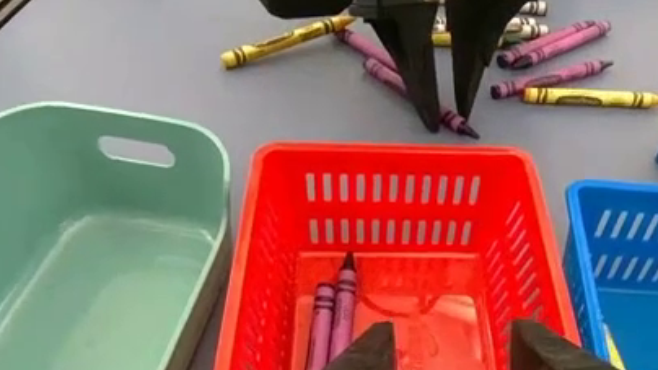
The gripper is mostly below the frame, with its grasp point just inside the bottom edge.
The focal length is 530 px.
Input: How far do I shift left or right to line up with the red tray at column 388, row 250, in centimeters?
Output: Left by 1.7 cm.
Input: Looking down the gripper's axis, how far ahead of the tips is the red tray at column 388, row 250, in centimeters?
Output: About 13.9 cm.
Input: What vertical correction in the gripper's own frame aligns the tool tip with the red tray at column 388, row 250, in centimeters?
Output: Down by 2.5 cm.
